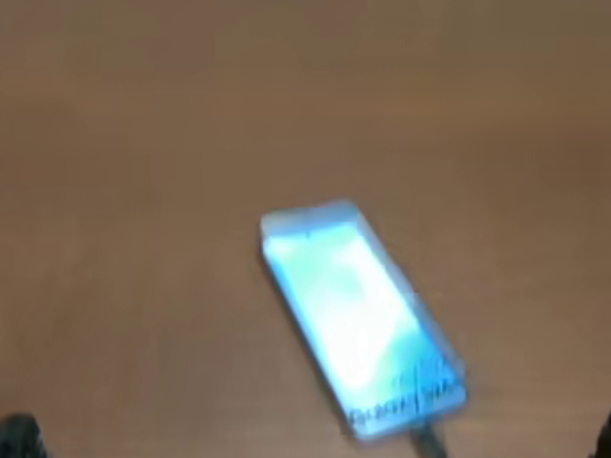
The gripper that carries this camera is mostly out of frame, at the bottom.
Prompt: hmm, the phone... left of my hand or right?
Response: right

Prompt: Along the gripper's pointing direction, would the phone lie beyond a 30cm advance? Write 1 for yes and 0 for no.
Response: 0

